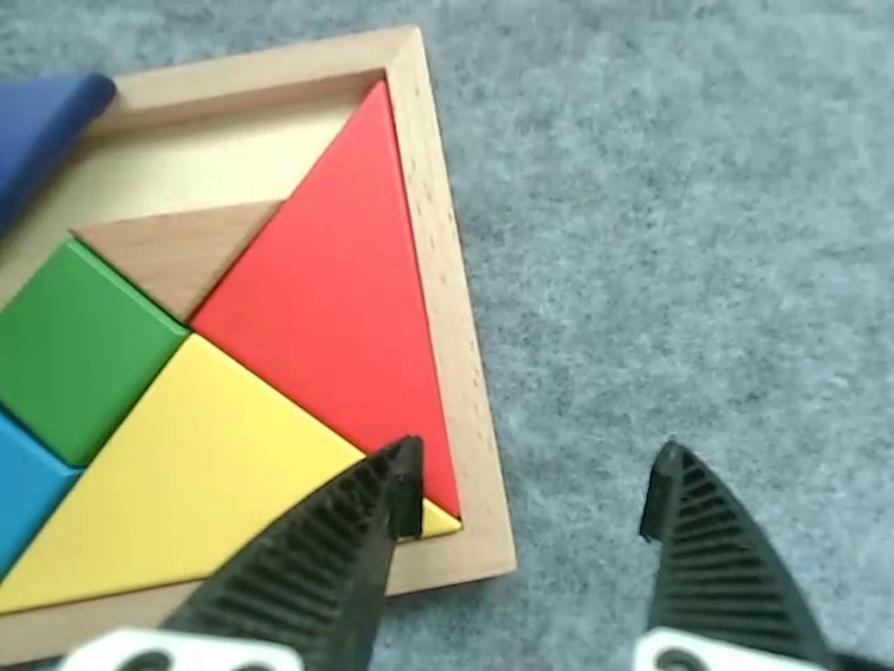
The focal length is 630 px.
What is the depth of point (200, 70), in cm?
14.4
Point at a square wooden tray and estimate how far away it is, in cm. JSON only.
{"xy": [225, 132], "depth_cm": 14.8}
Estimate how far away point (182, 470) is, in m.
0.13
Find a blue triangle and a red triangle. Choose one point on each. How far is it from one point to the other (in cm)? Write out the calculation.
Blue triangle: pixel (45, 112), depth ≈ 13.1 cm
Red triangle: pixel (317, 308), depth ≈ 13.4 cm
Difference in the image plane ≈ 6.9 cm
Depth difference = 13.4 − 13.1 = 0.3 cm
Straight-line distance = √(difference in the image plane² + depth difference²) = √(6.9² + 0.3²) = 6.9 cm
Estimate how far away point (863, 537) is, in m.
0.14
